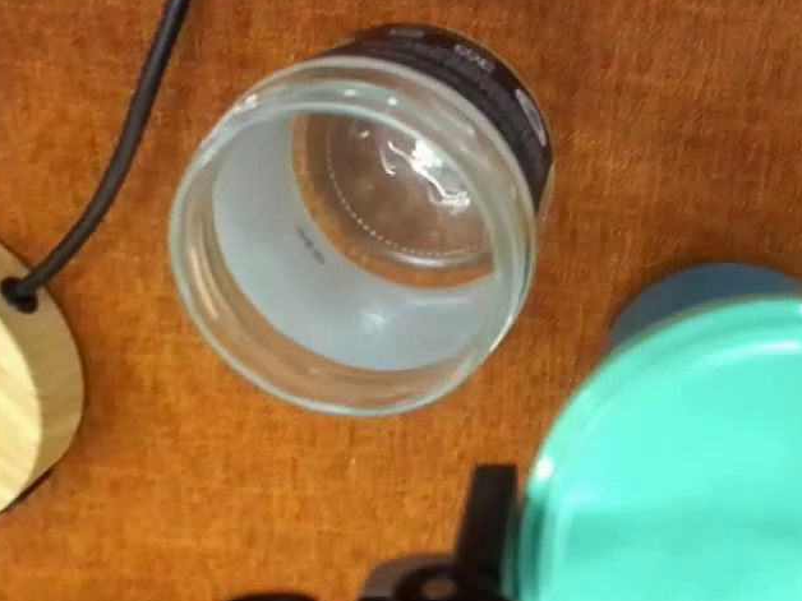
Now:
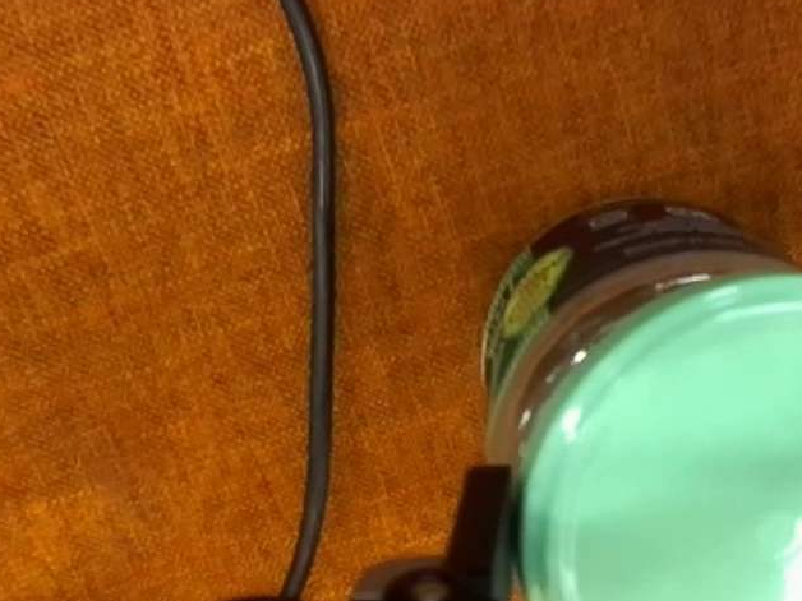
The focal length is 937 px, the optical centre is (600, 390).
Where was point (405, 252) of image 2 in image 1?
out of view
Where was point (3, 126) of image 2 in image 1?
out of view
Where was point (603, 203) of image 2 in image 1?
[429, 26]
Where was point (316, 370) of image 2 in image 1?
[157, 65]
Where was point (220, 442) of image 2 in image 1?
[65, 92]
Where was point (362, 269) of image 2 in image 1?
out of view
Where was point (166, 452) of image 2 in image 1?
[18, 82]
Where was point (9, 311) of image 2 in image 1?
out of view
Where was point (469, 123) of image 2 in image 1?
out of view
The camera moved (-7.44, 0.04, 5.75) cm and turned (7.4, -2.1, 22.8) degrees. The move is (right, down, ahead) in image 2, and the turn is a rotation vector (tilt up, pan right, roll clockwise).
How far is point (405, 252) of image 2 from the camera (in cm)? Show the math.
In image 1: out of view, so can't triangulate
Estimated depth ≈ 25.3 cm
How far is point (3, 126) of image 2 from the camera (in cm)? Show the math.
In image 1: out of view, so can't triangulate
Estimated depth ≈ 23.7 cm
